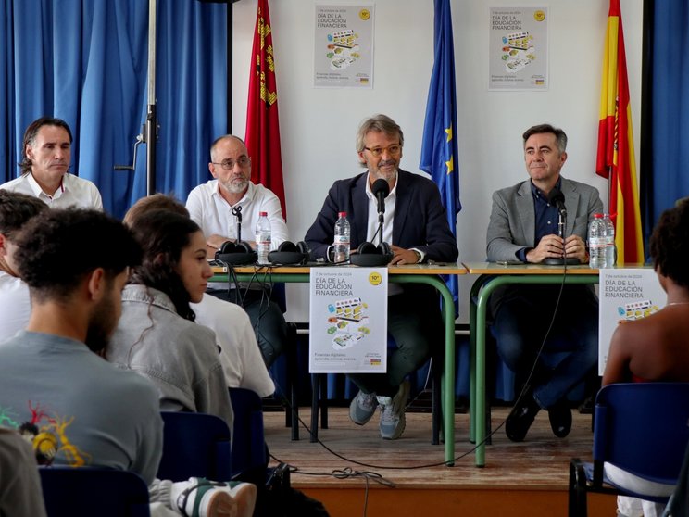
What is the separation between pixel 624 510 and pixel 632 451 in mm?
649

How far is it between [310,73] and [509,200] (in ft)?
4.46

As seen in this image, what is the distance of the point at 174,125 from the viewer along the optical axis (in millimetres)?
4939

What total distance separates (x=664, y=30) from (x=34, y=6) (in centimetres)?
329

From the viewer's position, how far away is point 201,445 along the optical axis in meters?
1.81

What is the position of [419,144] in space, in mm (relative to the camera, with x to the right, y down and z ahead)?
(403, -611, 4968)

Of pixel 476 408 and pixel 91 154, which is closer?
pixel 476 408

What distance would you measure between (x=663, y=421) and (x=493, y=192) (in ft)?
9.78

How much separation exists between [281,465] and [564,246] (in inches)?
74.1

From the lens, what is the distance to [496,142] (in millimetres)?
4937

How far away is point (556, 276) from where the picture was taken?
343 centimetres

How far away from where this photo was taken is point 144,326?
1915mm

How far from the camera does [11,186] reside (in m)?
4.41

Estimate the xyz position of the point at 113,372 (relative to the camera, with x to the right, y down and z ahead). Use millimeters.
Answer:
(-358, 177, 1453)

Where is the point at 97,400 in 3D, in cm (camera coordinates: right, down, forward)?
(-37, 22, 142)

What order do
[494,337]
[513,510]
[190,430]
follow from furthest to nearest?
[494,337] → [513,510] → [190,430]

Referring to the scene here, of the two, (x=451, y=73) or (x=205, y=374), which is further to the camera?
(x=451, y=73)

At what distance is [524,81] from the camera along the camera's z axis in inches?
194

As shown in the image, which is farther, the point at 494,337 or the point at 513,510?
the point at 494,337

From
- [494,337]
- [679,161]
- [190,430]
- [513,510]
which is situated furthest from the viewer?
[679,161]

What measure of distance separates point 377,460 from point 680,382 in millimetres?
1693

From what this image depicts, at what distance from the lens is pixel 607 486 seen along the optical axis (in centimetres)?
229

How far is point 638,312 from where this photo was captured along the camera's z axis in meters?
3.37
